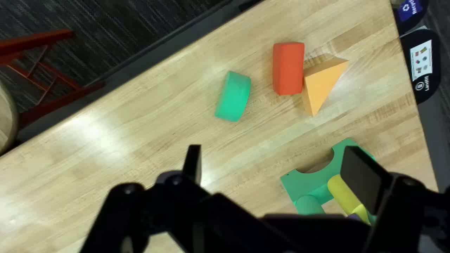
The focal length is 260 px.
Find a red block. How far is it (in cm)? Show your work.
Position in the image: (288, 51)
Edges: (287, 94), (289, 42)
Size in the image = √((289 - 287)² + (94 - 42)²) = 52 px
Actual size ≈ 7.6 cm
Depth = focal length · actual size / size in the image = 260 · 7.6 / 52 = 38.0 cm
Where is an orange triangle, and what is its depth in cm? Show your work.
Position in the image: (322, 75)
Edges: (303, 102), (332, 59)
Size in the image = √((332 - 303)² + (102 - 59)²) = 52 px
Actual size ≈ 8.1 cm
Depth = focal length · actual size / size in the image = 260 · 8.1 / 52 = 40.5 cm
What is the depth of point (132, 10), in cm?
125.6
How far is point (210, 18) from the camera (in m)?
1.302
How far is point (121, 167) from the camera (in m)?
0.461
